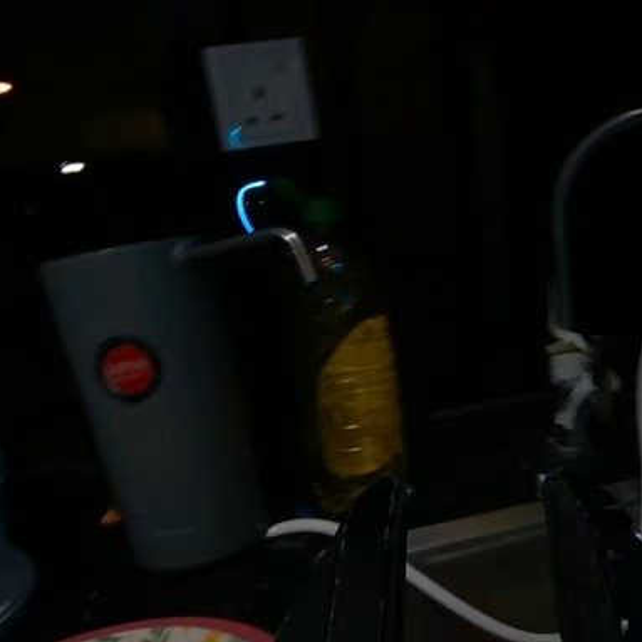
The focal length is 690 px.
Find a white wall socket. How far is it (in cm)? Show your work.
Location: (262, 93)
Edges: (251, 43), (268, 145)
Size in the image = √((268 − 251)² + (145 − 43)²) = 103 px
Physical size ≈ 7.9 cm
Depth = focal length × physical size ÷ size in the image = 690 × 7.9 ÷ 103 = 52.9 cm
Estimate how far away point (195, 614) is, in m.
0.439
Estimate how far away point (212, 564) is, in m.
0.504
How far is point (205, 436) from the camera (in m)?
0.483
